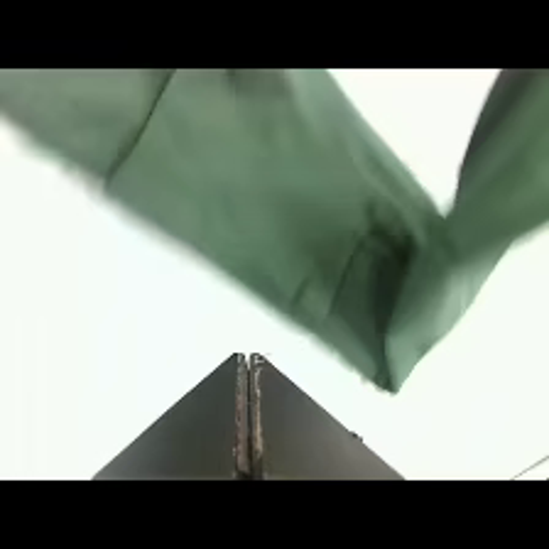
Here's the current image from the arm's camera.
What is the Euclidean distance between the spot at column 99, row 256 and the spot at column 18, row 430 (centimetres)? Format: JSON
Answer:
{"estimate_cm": 9.6}
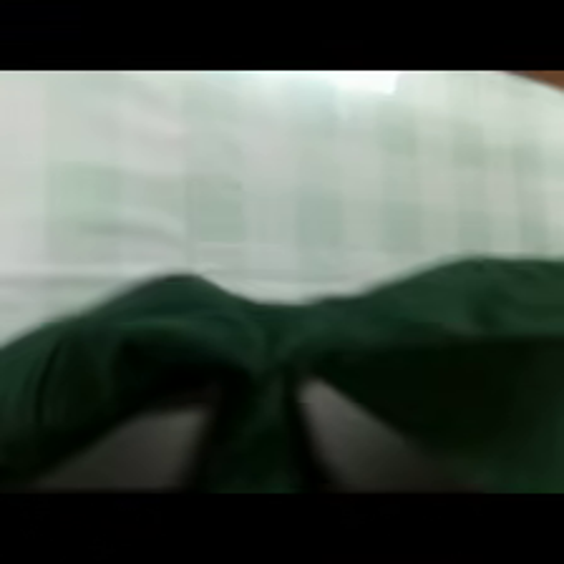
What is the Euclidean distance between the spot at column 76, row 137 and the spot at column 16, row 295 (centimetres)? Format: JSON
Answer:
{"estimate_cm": 9.2}
